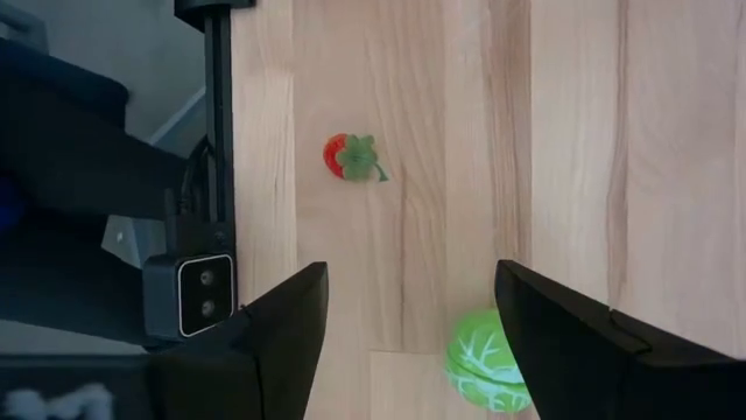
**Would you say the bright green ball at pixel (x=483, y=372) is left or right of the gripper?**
The bright green ball at pixel (x=483, y=372)? right.

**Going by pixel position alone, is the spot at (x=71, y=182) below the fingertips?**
No.

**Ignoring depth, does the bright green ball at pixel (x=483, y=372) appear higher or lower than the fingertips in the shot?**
In the shot, the bright green ball at pixel (x=483, y=372) appears lower than the fingertips.

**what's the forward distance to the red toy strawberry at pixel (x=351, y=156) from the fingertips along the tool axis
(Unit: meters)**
The red toy strawberry at pixel (x=351, y=156): 0.113 m.

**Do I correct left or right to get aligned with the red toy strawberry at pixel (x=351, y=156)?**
My answer: left.

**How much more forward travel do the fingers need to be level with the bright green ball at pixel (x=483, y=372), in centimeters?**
The bright green ball at pixel (x=483, y=372): 4.3 cm.

